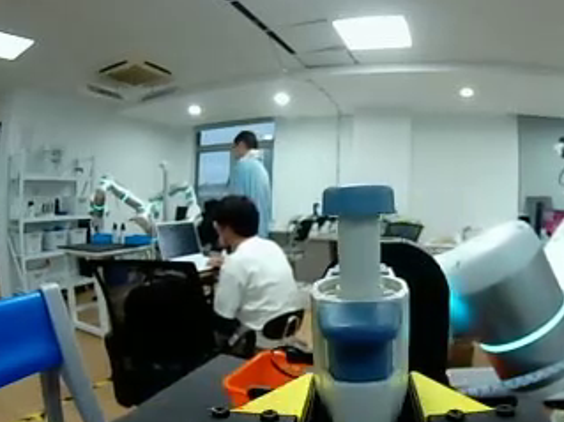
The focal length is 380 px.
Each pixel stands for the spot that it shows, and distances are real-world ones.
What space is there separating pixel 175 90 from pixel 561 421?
198.82 inches

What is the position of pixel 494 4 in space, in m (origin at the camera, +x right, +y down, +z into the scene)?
(1.472, -1.596, 2.157)

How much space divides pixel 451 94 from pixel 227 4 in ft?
9.756

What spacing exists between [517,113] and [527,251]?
5.371m

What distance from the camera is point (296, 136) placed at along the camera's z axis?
5.801 metres

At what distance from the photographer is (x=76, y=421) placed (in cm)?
157.8

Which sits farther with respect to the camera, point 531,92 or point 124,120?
point 124,120

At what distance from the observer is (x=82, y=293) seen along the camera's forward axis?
4287 mm

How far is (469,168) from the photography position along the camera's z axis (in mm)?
4747

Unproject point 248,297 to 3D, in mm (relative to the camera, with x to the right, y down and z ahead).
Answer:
(-162, 396, 1708)

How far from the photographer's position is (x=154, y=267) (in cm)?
112.0

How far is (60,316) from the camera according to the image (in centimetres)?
30.4

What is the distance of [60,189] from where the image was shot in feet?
14.034

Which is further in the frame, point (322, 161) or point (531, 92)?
point (322, 161)

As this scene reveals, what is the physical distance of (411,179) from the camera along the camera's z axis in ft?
16.537

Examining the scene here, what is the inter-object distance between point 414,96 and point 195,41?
8.982ft

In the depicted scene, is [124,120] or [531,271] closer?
[531,271]

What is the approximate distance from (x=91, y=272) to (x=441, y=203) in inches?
190.94

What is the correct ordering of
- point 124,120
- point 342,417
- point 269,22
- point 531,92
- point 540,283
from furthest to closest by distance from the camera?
point 124,120 → point 531,92 → point 269,22 → point 540,283 → point 342,417

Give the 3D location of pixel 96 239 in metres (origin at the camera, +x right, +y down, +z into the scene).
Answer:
(-1.833, 0.240, 3.352)

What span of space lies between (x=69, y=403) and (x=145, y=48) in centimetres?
304.8

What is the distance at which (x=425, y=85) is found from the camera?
394.1 cm

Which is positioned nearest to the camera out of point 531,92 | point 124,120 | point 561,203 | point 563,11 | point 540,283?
point 540,283
